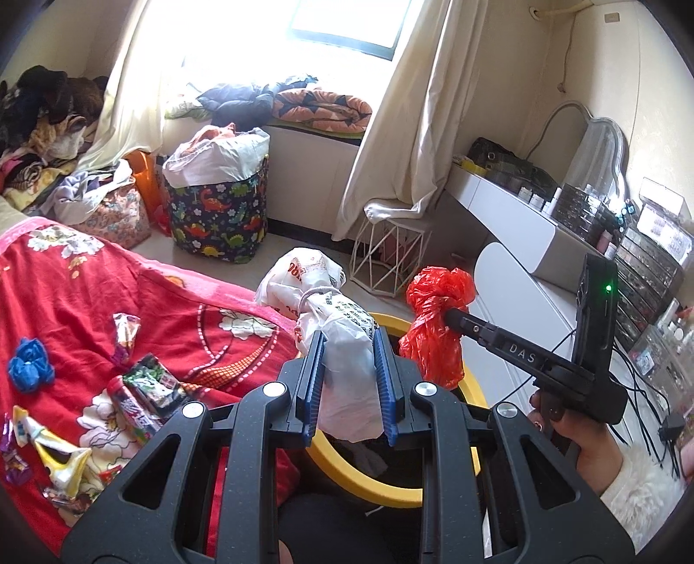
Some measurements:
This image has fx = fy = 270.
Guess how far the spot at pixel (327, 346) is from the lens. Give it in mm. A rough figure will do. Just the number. 114
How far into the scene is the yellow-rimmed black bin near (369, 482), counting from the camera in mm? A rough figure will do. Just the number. 184
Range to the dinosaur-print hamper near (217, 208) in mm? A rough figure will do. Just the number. 1045
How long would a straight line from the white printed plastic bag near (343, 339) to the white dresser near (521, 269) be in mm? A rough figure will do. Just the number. 663
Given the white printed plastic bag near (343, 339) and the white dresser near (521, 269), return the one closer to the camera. white printed plastic bag
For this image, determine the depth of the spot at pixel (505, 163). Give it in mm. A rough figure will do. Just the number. 1040
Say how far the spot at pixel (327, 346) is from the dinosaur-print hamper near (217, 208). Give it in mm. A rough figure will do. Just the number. 1131
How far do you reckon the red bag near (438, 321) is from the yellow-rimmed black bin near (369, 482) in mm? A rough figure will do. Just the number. 162
